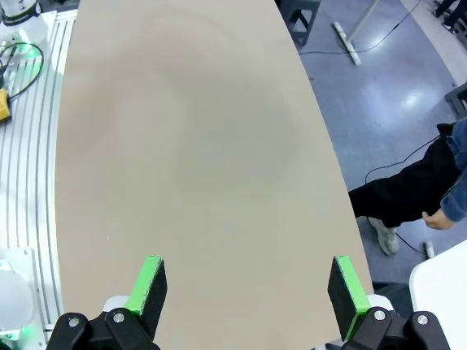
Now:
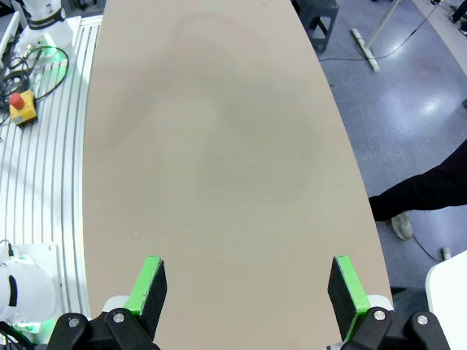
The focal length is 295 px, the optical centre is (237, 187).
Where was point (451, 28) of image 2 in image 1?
[434, 23]
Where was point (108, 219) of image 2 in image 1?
[81, 223]
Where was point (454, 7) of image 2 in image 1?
[437, 2]
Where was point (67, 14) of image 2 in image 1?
[44, 8]
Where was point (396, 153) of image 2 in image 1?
[377, 147]
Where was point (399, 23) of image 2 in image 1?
[382, 17]
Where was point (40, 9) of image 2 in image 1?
[13, 5]
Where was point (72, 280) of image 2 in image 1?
[48, 285]
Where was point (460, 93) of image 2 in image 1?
[442, 87]
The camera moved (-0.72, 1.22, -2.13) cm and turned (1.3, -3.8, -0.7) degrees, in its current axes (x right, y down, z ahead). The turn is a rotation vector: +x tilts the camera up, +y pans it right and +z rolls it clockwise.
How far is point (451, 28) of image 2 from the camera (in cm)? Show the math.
In image 1: (434, 23)
Lens distortion: too large to triangulate
Depth by eye ~ 280.9 cm
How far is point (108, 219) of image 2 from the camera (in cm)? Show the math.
In image 1: (81, 223)
Lens distortion: too large to triangulate
Depth by eye ~ 51.7 cm
